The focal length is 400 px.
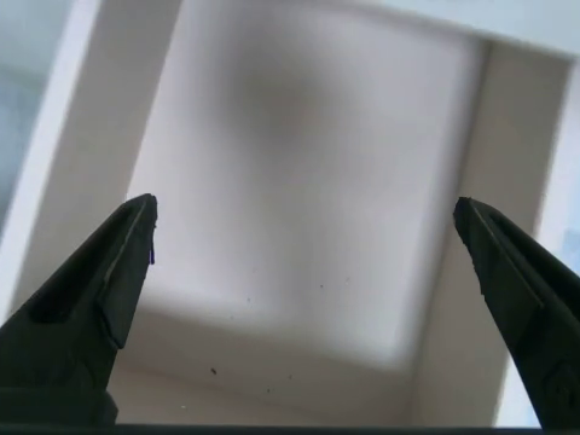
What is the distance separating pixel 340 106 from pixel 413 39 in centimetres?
11.1

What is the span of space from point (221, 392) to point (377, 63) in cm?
37.6

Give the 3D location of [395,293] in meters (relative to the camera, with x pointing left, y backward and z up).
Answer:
(-0.106, -0.401, -0.076)

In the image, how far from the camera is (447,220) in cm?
39.8

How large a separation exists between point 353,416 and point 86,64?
38.2cm

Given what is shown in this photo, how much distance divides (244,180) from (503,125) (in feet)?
0.800

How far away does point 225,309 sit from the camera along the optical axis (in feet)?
1.288

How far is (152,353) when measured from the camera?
38.9 cm

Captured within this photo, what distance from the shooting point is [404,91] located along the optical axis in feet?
1.387

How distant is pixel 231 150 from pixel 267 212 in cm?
7.5

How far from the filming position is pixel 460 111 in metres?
0.414

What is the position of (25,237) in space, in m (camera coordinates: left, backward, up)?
(0.171, -0.250, -0.013)

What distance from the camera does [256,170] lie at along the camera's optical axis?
1.352 ft

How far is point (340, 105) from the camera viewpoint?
16.67 inches

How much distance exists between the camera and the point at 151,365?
0.389 metres

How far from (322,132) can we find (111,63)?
21.1cm

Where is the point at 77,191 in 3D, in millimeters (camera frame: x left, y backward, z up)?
(163, -298, 20)

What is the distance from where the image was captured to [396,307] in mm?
399
